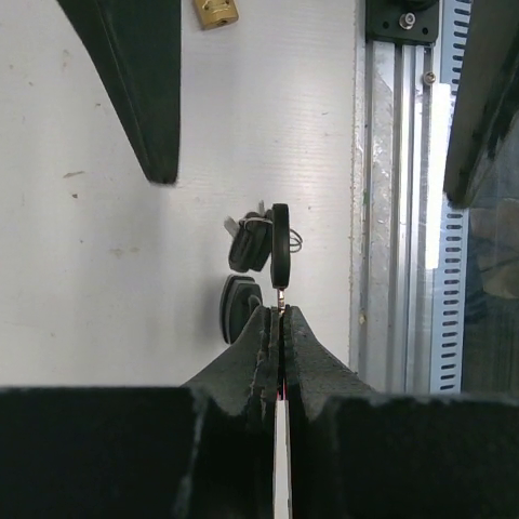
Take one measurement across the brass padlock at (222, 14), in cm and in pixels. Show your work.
True size ~ 3.0 cm
Edges: (199, 14), (238, 14)
Size in the image = 238 - 199 = 39 px
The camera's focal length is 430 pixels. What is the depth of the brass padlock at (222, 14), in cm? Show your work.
Distance = focal length * true size / size in the image = 430 * 3.0 / 39 = 33.1 cm
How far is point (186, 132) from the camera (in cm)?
34.3
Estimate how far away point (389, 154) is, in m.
0.40
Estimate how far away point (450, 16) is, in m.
0.40
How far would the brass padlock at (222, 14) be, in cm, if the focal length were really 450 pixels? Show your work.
Distance = focal length * true size / size in the image = 450 * 3.0 / 39 = 34.6 cm
